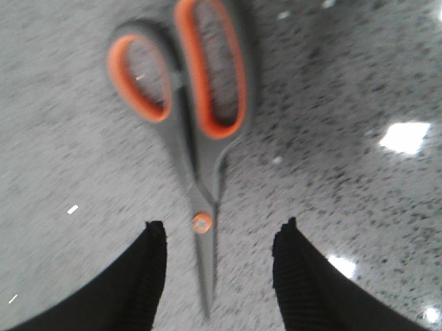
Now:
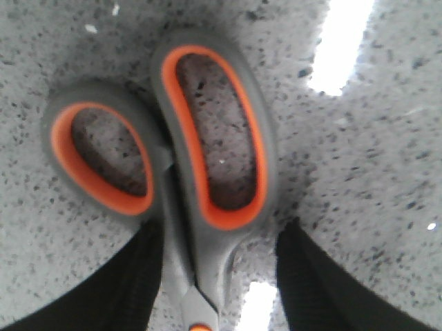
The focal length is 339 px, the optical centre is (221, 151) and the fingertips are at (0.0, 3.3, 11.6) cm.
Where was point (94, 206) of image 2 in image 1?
[136, 117]
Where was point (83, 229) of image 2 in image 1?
[129, 134]
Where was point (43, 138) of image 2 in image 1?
[106, 63]
